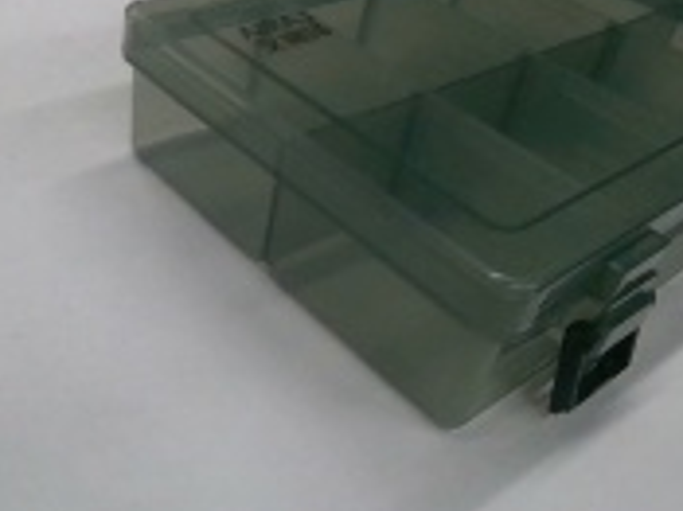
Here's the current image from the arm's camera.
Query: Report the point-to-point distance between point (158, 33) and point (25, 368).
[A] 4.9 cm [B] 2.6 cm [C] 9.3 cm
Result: C
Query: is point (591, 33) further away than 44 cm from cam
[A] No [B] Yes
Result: A
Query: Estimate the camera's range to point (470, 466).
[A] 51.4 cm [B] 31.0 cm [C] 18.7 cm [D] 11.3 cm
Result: C
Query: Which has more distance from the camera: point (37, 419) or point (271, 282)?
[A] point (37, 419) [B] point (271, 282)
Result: B
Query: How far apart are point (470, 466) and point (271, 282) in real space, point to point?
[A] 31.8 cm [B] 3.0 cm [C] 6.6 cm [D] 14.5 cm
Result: C
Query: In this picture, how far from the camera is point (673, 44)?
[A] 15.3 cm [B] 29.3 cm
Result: B
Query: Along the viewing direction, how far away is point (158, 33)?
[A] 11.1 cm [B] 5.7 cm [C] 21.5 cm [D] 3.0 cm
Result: C
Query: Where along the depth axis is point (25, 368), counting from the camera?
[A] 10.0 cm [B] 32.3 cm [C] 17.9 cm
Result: C
